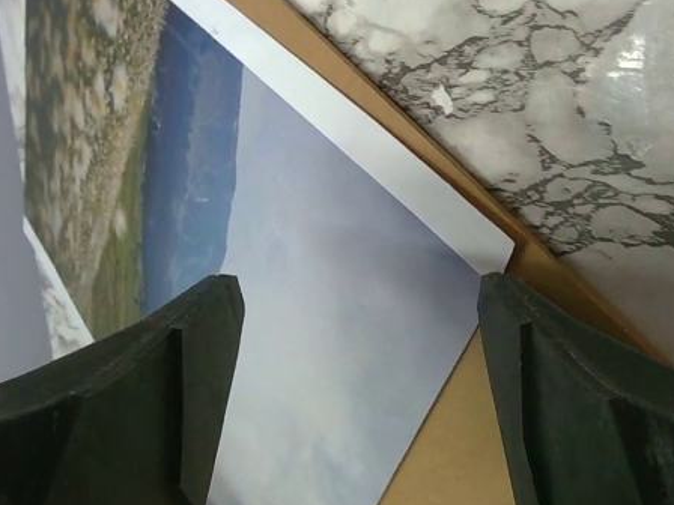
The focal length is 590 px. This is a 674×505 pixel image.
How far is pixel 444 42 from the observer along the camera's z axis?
153 millimetres

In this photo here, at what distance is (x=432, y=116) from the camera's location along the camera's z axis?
0.16 meters

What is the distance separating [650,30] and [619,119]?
0.75 inches

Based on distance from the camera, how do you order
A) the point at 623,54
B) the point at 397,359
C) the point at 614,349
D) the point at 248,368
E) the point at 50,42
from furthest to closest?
the point at 50,42 > the point at 248,368 > the point at 397,359 > the point at 623,54 > the point at 614,349

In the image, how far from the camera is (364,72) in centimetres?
17.9

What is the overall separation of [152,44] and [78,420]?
23.9cm

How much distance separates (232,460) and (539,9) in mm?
254

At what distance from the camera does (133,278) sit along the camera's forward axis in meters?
0.36

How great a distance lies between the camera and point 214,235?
0.27m

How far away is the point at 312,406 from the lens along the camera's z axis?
235 mm

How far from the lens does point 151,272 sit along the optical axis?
13.11 inches

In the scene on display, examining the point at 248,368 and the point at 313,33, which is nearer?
the point at 313,33

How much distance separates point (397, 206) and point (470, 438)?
0.07m

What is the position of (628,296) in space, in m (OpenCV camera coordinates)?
(0.066, 0.010, 0.130)

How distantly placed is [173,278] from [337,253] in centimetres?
13.6

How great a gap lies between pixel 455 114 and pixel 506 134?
0.67 inches

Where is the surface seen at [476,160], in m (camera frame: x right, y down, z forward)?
(0.037, -0.025, 0.154)

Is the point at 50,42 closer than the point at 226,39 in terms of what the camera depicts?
No

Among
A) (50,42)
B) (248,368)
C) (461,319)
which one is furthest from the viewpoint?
(50,42)

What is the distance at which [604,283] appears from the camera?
13.4cm

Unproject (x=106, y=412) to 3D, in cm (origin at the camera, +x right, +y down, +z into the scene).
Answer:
(-3.0, 2.1, 8.2)

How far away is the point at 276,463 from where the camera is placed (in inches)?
10.54

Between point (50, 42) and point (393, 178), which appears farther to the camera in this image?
point (50, 42)
